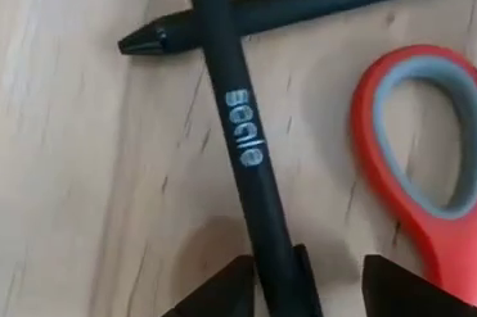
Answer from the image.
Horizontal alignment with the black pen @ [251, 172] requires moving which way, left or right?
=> left
